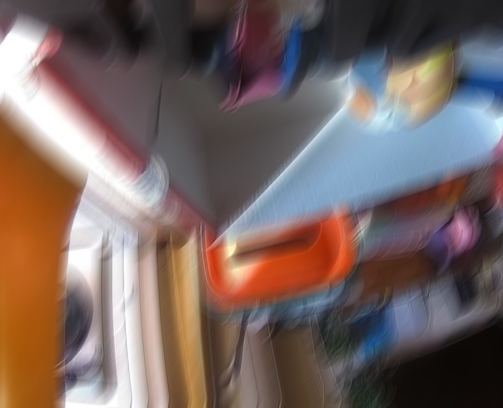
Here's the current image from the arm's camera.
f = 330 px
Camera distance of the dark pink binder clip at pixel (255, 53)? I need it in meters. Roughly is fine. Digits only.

0.13

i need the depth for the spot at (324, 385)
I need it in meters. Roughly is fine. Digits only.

1.57

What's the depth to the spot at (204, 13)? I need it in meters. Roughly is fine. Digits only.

0.20

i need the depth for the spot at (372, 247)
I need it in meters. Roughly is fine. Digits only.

0.57

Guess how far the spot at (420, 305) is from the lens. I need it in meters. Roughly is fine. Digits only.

1.77

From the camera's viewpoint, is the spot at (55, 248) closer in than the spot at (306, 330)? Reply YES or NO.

YES

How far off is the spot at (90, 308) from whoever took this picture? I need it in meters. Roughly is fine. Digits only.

1.47

